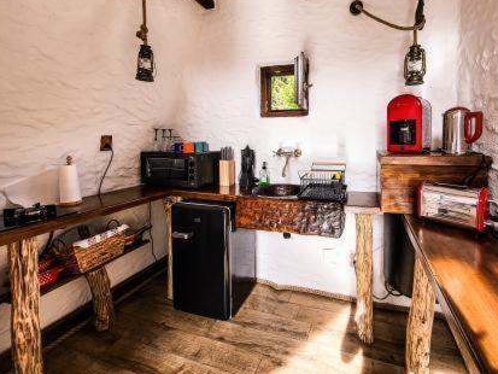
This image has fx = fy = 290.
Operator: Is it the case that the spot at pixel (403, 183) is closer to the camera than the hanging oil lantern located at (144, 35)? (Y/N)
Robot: Y
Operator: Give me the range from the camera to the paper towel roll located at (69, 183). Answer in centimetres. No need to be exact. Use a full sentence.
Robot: The camera sees the paper towel roll located at (69, 183) at a depth of 161 cm.
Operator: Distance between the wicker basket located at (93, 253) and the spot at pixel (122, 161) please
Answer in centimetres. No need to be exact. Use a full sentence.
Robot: The distance of the wicker basket located at (93, 253) from the spot at pixel (122, 161) is about 68 cm.
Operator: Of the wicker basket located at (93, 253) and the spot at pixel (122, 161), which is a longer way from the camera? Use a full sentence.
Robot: Between the spot at pixel (122, 161) and the wicker basket located at (93, 253), the one that lies farther from the camera is the spot at pixel (122, 161).
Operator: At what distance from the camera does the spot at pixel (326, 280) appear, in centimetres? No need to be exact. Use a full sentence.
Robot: From where the picture was taken, the spot at pixel (326, 280) is about 207 cm away.
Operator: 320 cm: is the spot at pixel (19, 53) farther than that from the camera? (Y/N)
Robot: N
